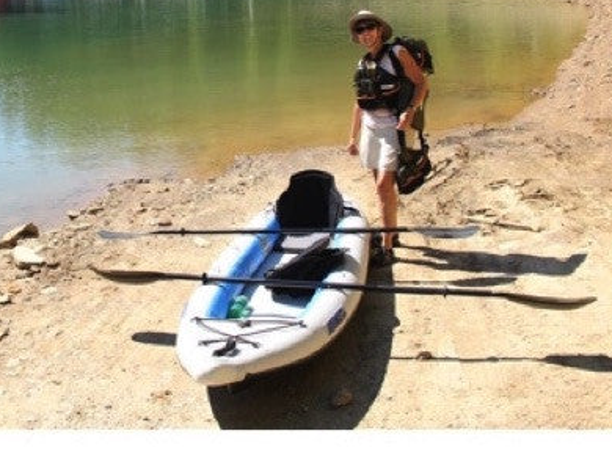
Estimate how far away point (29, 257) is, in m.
7.705
